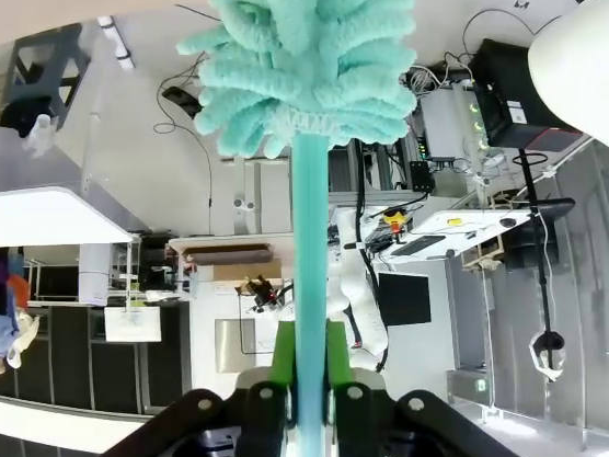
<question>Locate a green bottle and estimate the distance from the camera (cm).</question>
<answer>No green bottle in view, so I can't say.</answer>
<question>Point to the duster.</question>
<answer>[302, 41]</answer>
